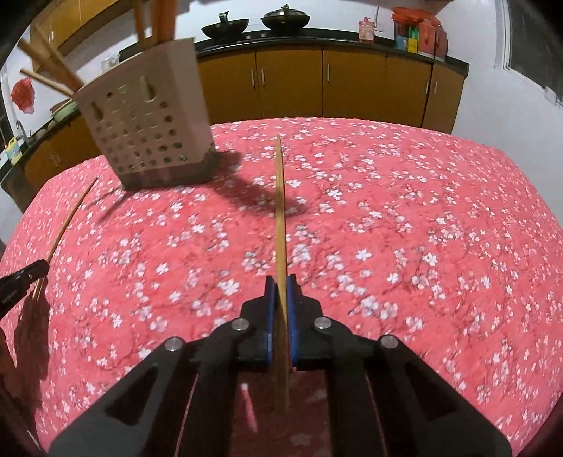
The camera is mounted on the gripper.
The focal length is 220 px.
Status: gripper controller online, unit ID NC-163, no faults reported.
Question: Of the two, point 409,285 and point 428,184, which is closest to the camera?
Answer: Point 409,285, I think.

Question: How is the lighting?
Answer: Bright and fairly even

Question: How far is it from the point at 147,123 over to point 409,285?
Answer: Roughly 0.249 m in a straight line.

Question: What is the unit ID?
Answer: The unit ID is NC-163.

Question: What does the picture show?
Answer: A black gripper is over a table with a red and white floral surface, with a thin wooden stick between its jaws, a perforated container of sticks nearby and a kitchen counter behind.

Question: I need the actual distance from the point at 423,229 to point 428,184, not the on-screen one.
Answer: ~0.076 m

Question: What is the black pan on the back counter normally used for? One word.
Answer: Cooking

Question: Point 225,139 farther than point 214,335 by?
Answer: 0.197 m, approximately.

